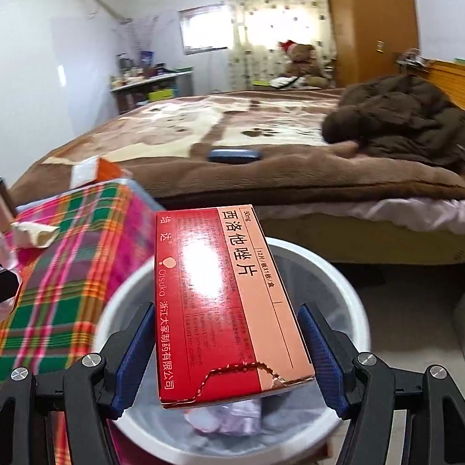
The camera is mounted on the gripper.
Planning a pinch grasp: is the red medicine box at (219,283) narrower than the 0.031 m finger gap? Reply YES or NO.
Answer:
NO
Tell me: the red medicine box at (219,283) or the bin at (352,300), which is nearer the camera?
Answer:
Between the red medicine box at (219,283) and the bin at (352,300), the one closer to the camera is the red medicine box.
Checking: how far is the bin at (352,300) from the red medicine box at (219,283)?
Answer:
In the real scene, the bin at (352,300) and the red medicine box at (219,283) are separated by 14.9 cm, point to point.
